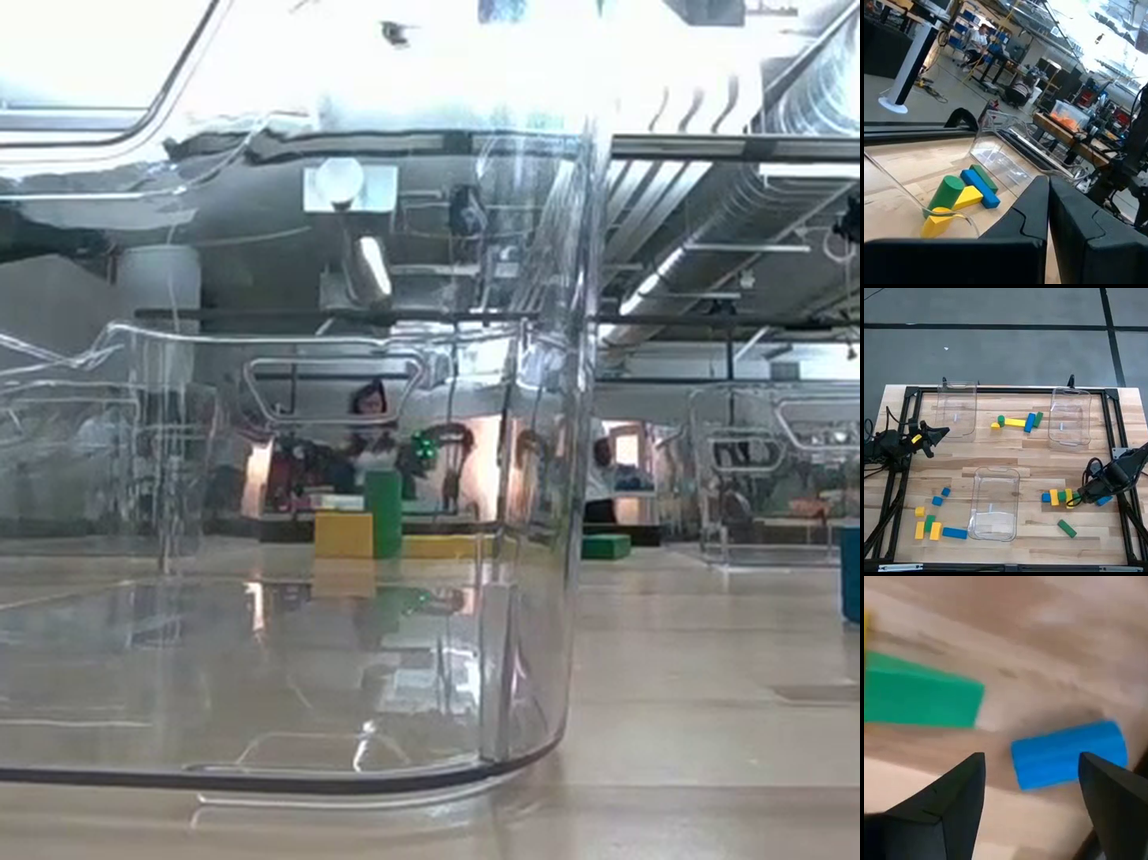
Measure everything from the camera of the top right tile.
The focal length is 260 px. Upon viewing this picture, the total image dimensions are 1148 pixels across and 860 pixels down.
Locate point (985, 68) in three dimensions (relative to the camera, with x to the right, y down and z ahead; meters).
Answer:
(-0.371, -1.327, 4.713)

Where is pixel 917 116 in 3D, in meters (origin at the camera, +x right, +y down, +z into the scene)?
(-0.985, -0.285, 2.944)

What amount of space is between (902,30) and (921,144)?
3.370m

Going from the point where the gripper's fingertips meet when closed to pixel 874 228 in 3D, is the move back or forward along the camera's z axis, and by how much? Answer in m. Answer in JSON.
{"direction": "forward", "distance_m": 0.178}

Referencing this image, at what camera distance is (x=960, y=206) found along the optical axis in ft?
1.308

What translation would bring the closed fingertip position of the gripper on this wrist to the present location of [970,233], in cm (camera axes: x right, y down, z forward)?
(-6.8, 10.8, 25.4)

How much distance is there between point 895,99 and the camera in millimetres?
2817

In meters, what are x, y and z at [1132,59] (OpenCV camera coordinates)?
(2.097, -1.365, 4.070)

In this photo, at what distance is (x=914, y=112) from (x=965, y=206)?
2788 mm

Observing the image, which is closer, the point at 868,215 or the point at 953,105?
the point at 868,215

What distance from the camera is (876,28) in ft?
9.618

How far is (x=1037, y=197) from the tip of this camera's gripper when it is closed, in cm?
2.8

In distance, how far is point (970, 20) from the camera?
14.882 feet

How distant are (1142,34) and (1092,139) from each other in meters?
2.947

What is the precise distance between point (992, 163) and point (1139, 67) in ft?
14.159

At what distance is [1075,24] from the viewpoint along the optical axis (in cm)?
427.1

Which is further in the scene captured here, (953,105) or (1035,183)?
(953,105)

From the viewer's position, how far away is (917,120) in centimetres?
286.1

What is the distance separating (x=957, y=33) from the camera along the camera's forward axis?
15.210ft

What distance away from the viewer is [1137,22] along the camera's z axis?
3.857 metres

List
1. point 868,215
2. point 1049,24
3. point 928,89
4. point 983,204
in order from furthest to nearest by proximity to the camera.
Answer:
point 1049,24 > point 928,89 > point 983,204 > point 868,215

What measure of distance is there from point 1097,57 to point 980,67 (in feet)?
6.803

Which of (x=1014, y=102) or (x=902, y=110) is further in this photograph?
(x=1014, y=102)

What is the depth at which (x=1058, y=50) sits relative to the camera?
14.528 feet

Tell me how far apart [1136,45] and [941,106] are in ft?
10.311

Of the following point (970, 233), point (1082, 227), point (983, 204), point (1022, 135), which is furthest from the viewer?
point (1022, 135)

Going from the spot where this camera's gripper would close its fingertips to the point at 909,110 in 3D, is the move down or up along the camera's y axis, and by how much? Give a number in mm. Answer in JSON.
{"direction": "up", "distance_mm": 379}
